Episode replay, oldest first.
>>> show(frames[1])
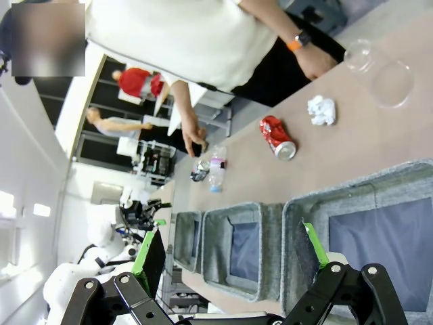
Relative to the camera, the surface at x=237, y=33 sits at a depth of 58 cm.
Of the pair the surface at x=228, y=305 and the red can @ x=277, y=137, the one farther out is the surface at x=228, y=305.
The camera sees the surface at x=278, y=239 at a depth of 49 cm.
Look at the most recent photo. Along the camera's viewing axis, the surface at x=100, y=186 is 515 cm out.
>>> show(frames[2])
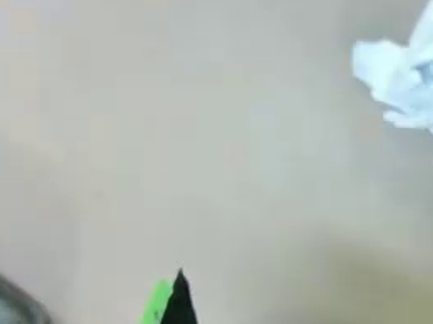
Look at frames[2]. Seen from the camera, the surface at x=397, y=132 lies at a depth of 22 cm.
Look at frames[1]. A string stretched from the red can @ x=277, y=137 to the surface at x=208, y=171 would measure 52 cm.
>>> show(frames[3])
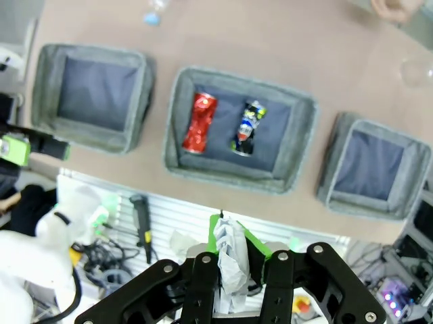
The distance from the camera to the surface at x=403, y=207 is 54 cm.
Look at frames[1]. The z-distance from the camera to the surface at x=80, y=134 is 522 cm.
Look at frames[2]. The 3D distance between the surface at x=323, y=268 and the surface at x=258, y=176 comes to 4 cm.
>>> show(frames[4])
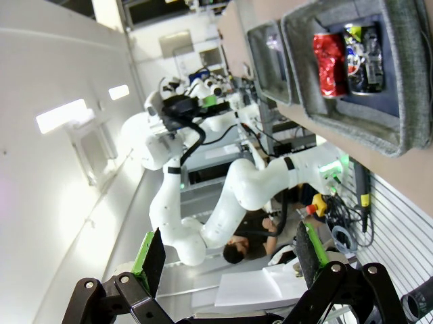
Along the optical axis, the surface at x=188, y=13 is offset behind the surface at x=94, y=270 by 258 cm.
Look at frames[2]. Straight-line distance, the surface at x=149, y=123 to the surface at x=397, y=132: 10 cm.
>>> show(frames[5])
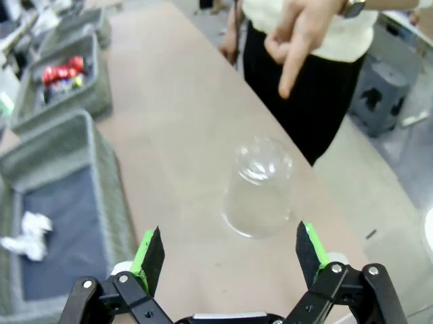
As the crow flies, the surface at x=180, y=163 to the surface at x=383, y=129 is 171 cm.
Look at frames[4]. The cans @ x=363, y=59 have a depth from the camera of 29 cm.
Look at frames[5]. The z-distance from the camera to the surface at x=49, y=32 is 66 cm.
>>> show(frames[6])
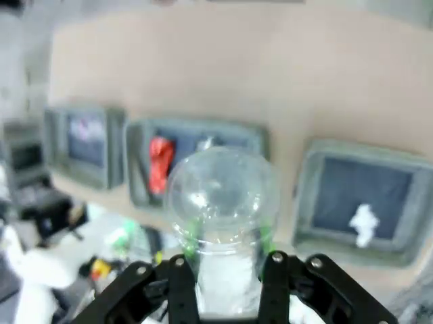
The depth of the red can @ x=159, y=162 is 54 cm.
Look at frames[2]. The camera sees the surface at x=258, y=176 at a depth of 24 cm.
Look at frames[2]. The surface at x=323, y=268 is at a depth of 23 cm.
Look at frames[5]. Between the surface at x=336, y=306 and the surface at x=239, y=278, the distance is 12 cm.
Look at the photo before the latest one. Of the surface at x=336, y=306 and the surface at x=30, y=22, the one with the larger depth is the surface at x=30, y=22.
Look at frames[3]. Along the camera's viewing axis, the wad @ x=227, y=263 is 11 cm out.
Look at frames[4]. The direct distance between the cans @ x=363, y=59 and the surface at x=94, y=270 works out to 250 cm.
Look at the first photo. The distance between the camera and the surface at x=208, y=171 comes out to 104 cm.
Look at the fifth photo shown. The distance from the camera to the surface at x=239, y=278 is 26 cm.
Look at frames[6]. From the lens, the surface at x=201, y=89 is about 51 cm away.
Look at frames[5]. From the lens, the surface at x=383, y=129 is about 147 cm away.
